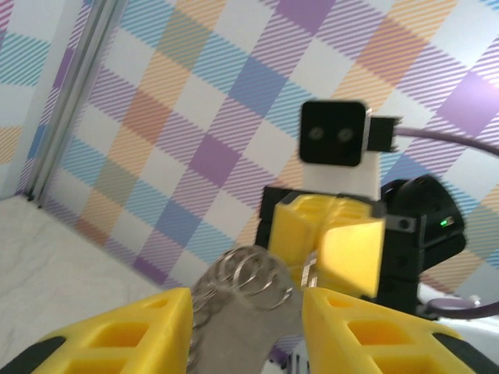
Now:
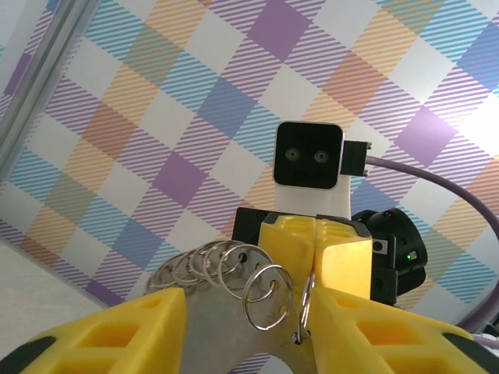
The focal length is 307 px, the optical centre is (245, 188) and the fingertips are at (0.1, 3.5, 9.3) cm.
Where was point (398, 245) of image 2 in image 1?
[429, 215]
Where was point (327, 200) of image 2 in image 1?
[353, 177]
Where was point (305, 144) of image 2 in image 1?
[328, 123]
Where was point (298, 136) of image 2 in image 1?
[321, 115]
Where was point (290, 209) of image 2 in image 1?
[316, 187]
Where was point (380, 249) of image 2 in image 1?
[407, 227]
